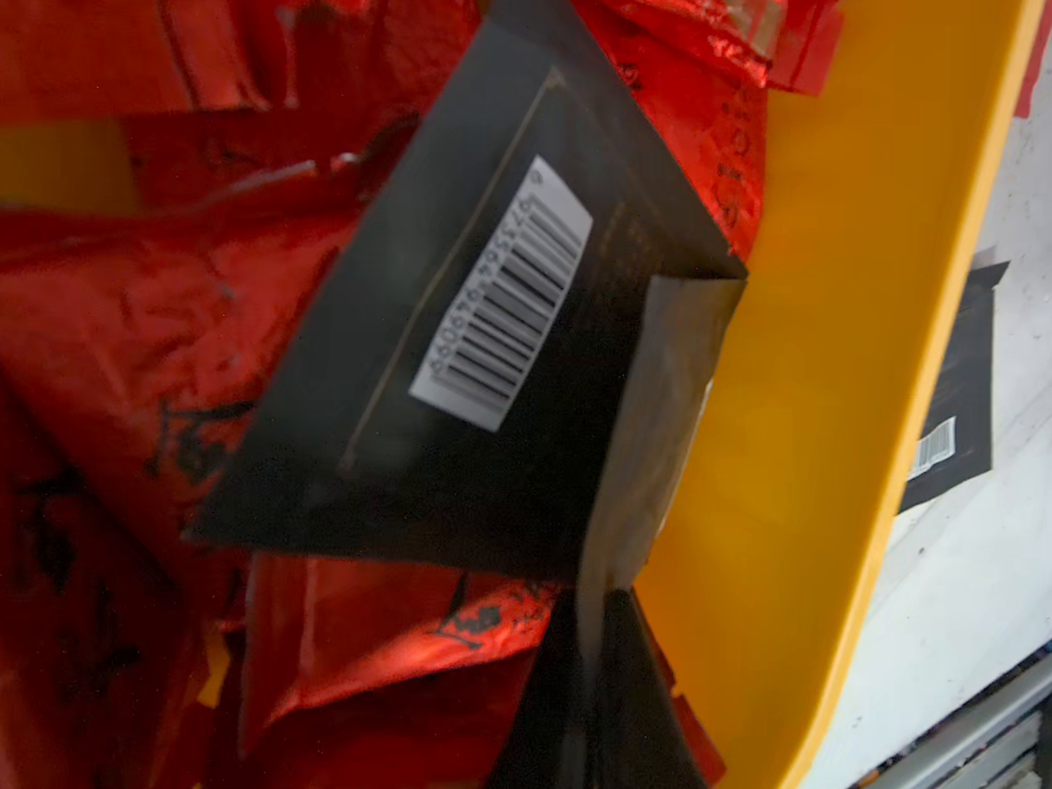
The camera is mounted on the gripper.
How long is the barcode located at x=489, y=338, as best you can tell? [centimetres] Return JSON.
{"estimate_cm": 3.5}
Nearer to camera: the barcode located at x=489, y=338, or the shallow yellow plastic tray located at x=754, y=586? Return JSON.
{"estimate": "barcode"}
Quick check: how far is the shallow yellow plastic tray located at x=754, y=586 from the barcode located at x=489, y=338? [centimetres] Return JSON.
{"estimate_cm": 8.5}
